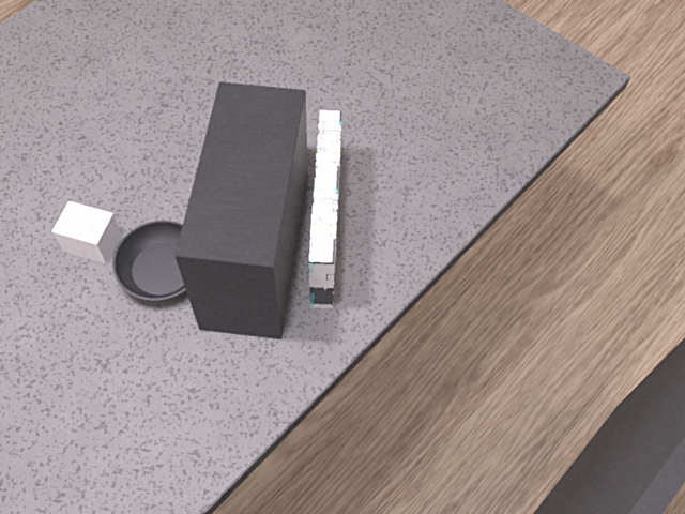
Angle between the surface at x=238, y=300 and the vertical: 0°
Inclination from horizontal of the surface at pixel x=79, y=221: 0°
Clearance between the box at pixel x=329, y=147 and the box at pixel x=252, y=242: 0.015m
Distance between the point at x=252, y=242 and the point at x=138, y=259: 0.259m
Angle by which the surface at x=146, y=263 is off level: 0°
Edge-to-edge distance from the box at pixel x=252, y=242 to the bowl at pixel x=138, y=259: 0.006m
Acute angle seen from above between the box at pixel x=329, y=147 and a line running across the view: 88°
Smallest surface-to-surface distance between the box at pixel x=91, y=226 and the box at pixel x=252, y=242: 0.132m
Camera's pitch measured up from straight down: 30°
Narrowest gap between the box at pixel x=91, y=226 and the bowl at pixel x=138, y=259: 0.016m
